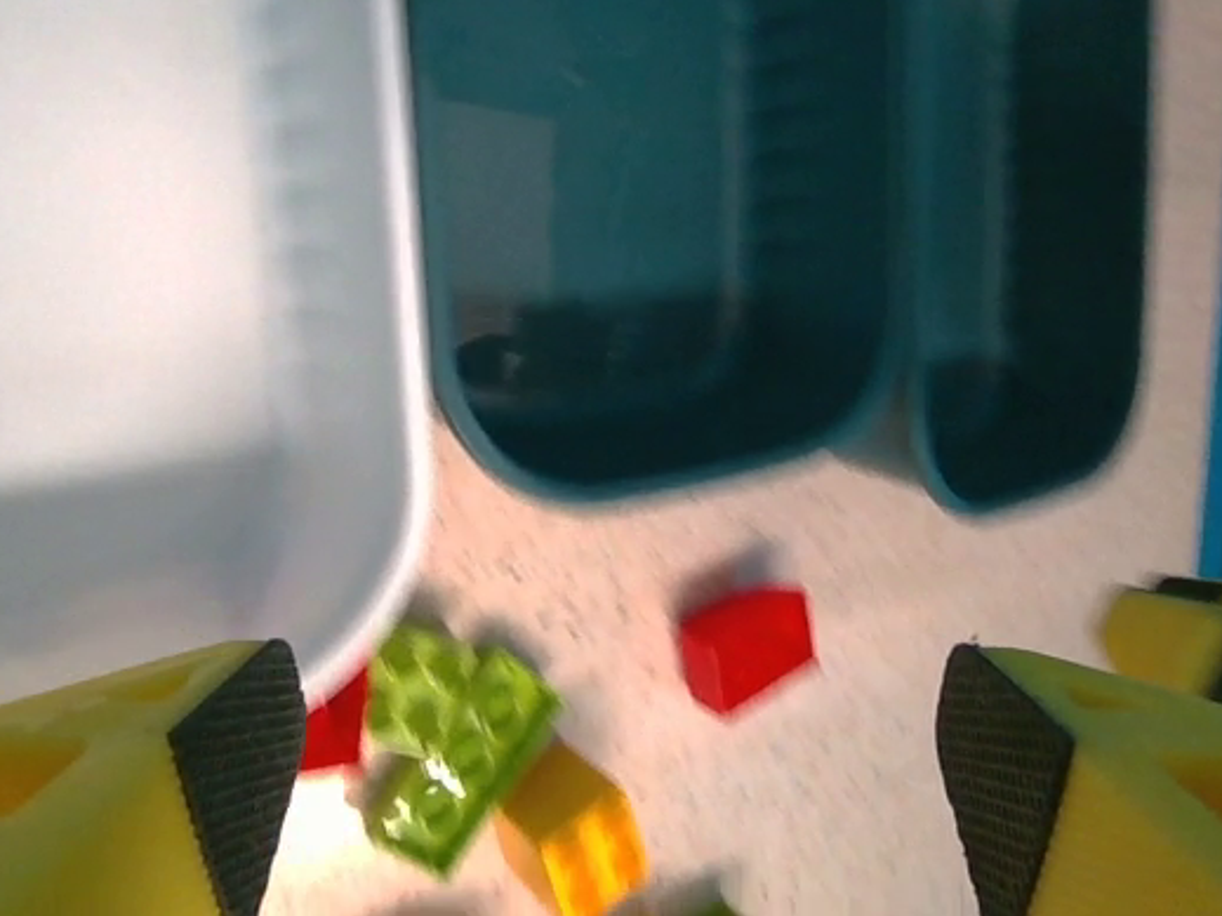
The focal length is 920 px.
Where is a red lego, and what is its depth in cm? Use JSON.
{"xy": [745, 639], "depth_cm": 32.4}
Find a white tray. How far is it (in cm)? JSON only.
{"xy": [144, 427], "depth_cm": 22.8}
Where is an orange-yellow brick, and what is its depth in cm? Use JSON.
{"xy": [568, 832], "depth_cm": 26.9}
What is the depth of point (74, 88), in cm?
21.4
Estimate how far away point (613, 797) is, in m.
0.278
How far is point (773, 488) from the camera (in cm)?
35.8
